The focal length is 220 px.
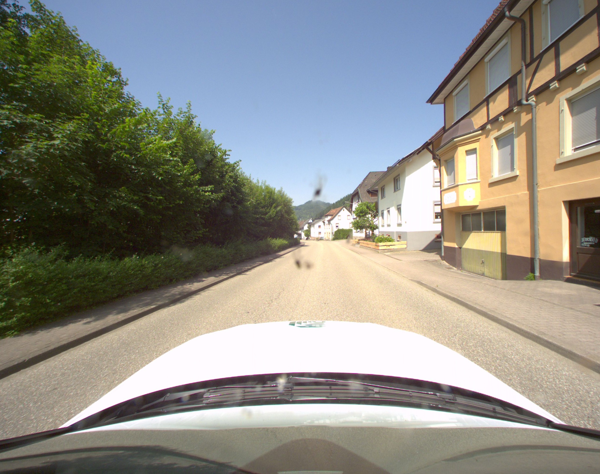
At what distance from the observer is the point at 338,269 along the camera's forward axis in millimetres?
10633

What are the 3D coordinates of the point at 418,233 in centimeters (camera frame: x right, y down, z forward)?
(944, -18, 1857)

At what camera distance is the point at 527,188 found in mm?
7424

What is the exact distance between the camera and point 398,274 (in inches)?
360

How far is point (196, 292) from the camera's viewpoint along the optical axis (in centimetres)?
720

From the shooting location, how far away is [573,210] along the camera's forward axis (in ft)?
20.4

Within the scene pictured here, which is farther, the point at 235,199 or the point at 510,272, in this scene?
the point at 235,199

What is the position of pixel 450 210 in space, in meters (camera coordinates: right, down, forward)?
(7.77, -1.31, 11.90)

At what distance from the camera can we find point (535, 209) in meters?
7.03

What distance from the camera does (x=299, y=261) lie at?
1517cm

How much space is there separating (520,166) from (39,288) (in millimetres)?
13372

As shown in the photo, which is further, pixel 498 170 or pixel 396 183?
pixel 396 183

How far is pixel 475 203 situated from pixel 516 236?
2.33 meters

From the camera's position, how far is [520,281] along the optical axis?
20.9 ft

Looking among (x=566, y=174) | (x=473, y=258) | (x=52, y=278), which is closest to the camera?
(x=52, y=278)

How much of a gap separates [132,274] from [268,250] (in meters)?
14.8

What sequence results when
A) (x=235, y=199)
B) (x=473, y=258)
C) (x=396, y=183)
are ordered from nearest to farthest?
(x=473, y=258) < (x=235, y=199) < (x=396, y=183)

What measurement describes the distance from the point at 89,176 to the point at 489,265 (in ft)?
48.5

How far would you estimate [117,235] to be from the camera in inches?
366

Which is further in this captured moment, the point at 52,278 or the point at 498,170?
the point at 498,170

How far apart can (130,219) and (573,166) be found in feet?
48.3

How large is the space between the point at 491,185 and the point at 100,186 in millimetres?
14451

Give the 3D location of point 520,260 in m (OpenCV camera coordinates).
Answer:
(7.48, 0.86, 7.79)
